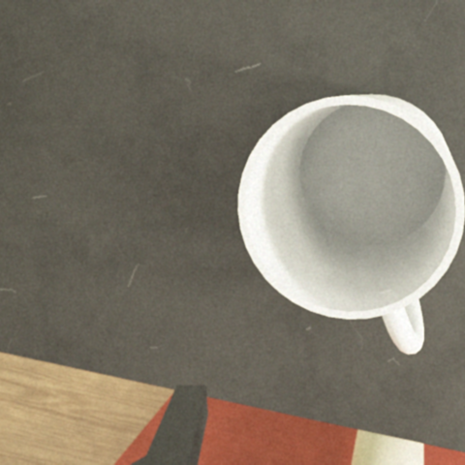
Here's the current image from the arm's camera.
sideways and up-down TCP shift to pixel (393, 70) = right 4.1 cm; up 4.1 cm
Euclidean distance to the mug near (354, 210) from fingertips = 21.0 cm
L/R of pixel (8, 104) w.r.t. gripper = left
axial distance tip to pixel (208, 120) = 23.7 cm
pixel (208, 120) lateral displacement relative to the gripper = left 6.5 cm
